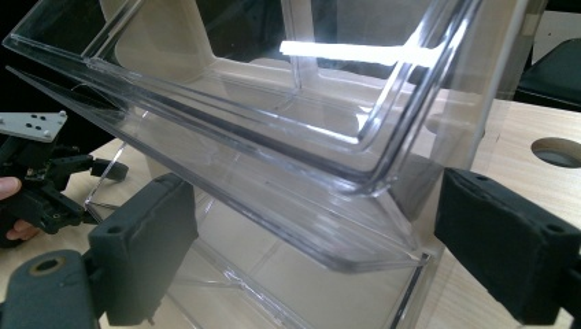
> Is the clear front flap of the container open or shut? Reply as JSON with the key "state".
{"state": "open"}
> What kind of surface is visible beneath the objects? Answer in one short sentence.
The objects are on a light wood-look tabletop.
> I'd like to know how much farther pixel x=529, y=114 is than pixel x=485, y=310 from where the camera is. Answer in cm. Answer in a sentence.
The camera's distance to pixel x=529, y=114 is greater than its distance to pixel x=485, y=310 by 15.4 centimetres.
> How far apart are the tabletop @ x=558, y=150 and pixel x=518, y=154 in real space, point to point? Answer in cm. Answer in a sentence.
The 3D distance between the tabletop @ x=558, y=150 and pixel x=518, y=154 comes to 5.3 centimetres.
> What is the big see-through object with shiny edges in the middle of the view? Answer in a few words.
A clear plastic storage container
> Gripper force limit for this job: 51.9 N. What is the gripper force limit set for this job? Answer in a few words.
51.9 N
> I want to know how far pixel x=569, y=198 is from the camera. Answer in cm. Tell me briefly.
The camera sees pixel x=569, y=198 at a depth of 27.0 centimetres.
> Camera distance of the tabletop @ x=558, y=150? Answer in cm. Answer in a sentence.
The picture puts the tabletop @ x=558, y=150 at a depth of 32.9 centimetres.
